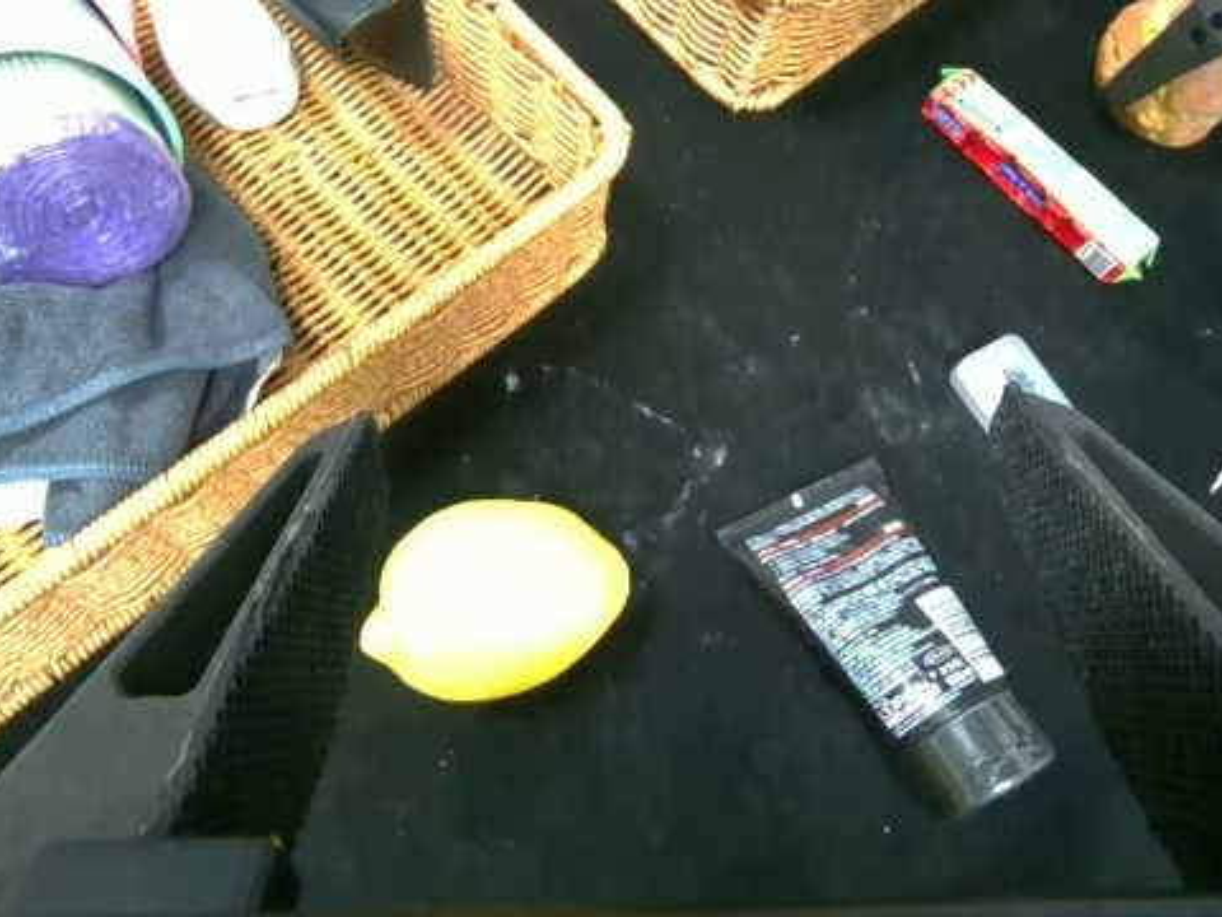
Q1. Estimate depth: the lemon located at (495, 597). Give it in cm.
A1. It's roughly 25.7 cm from the lens.

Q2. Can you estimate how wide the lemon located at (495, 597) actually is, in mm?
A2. About 69 mm, judging by the image.

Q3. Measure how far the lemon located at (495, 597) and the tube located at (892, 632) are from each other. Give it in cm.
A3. Somewhere around 14.2 cm.

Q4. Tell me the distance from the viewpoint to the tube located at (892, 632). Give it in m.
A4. Close to 0.292 m.

